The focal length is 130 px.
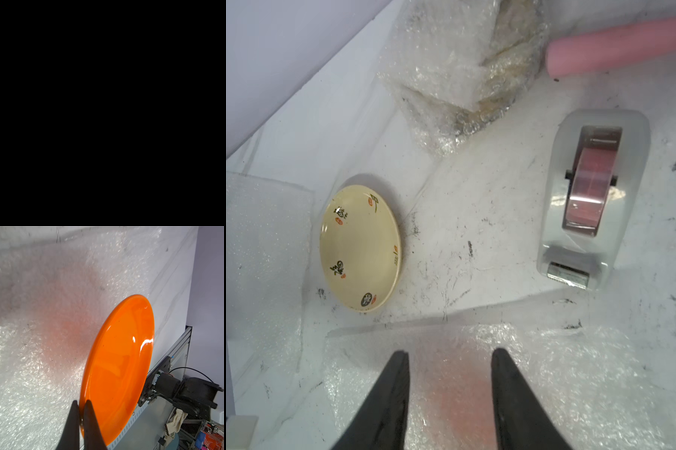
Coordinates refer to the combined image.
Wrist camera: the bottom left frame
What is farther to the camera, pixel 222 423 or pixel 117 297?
pixel 222 423

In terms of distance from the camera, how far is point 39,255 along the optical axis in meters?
0.124

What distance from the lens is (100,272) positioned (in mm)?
192

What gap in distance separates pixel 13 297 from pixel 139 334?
151mm

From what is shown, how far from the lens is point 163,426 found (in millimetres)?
683

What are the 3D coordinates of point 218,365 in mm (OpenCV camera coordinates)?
(439, 107, 651)

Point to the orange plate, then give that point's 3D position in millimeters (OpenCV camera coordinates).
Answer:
(119,361), at (7, 26, 155)

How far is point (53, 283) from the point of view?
0.467 ft

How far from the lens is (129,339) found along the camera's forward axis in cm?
15.8

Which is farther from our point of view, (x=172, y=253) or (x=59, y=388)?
(x=172, y=253)

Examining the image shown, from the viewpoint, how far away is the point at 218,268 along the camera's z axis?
1.631 feet

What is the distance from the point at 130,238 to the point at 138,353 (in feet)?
0.600

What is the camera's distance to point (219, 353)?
62.9 cm

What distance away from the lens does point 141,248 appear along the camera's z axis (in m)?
0.250

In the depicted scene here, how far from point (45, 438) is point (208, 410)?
14.42 inches

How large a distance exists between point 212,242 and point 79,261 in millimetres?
506

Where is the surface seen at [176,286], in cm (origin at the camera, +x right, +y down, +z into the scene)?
(17.1, -13.4, 39.7)

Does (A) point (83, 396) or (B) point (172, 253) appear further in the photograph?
(B) point (172, 253)
